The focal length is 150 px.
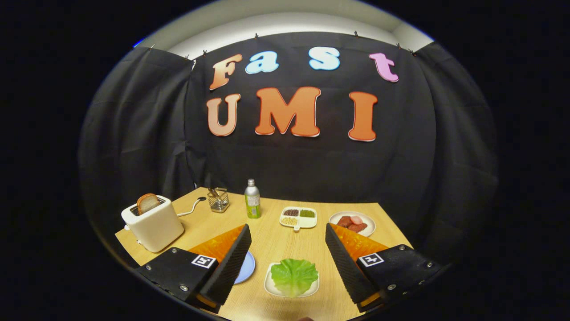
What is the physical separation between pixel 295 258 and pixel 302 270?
0.208 ft

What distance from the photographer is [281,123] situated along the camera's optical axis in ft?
2.600

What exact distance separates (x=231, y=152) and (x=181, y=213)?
0.554 metres

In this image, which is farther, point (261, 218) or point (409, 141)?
point (409, 141)

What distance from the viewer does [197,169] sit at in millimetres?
1097

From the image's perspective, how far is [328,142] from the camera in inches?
29.99

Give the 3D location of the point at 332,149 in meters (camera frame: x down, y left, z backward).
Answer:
(-0.105, -0.239, -0.764)

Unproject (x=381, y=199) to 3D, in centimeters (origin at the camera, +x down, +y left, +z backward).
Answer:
(23.6, -57.9, -75.7)

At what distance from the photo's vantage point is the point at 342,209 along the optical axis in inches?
24.31

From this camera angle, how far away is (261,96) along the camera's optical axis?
79.0 cm

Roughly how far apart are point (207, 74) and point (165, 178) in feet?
3.542

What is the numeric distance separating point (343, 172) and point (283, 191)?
0.376 m

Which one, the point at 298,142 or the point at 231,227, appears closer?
the point at 231,227

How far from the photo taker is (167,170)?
0.894m

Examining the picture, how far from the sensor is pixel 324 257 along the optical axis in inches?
13.82

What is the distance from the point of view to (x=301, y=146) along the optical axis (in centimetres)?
79.8

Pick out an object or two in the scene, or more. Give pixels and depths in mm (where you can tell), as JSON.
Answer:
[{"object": "leafy greens", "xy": [294, 276]}, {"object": "white tray", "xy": [270, 285]}, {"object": "bottle", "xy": [252, 199], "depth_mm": 567}, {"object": "blue plate", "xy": [246, 267], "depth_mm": 293}, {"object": "wire holder", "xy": [218, 200]}, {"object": "toaster", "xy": [153, 223]}]

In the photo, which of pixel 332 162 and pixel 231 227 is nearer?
pixel 231 227
